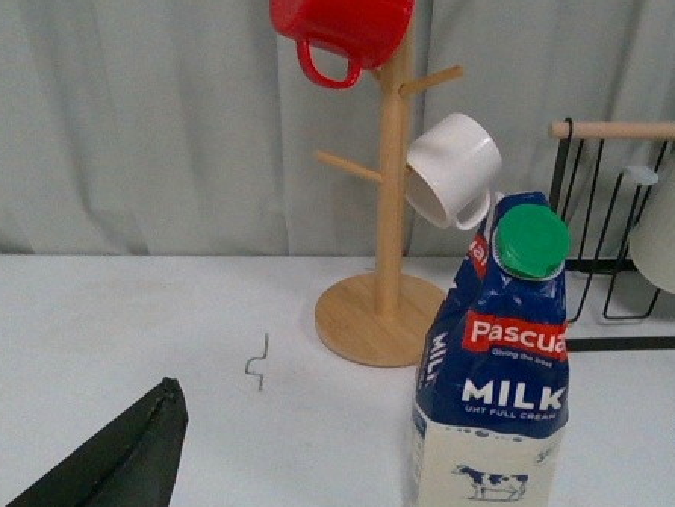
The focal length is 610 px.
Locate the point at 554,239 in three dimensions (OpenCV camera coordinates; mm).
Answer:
(90, -6, 246)

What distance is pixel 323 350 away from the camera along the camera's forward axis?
505mm

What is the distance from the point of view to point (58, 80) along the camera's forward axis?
1.700 ft

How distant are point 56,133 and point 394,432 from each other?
385 millimetres

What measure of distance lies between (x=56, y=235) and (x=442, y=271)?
1.282 feet

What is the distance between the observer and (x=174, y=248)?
63.0 cm

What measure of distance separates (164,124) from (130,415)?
0.48 m

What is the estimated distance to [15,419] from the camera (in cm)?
44.7

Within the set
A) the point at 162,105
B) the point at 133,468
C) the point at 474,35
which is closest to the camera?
the point at 133,468

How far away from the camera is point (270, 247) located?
624mm

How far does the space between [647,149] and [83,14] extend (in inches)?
19.15

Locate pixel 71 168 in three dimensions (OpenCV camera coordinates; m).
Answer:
(-0.243, -0.077, 0.564)

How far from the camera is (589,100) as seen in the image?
20.62 inches

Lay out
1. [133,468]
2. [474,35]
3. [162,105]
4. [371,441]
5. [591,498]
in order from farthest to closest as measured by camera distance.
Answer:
[162,105] → [474,35] → [371,441] → [591,498] → [133,468]

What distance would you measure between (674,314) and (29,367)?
0.55m

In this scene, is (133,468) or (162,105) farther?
(162,105)

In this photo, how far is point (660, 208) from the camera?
44.2 centimetres

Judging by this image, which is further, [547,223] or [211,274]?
[211,274]

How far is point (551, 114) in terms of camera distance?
527mm

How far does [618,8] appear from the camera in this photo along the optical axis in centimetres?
47.9

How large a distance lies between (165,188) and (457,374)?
0.39 m

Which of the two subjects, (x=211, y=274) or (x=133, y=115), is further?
(x=211, y=274)

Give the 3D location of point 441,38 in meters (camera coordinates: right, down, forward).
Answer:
(0.083, -0.171, 0.479)
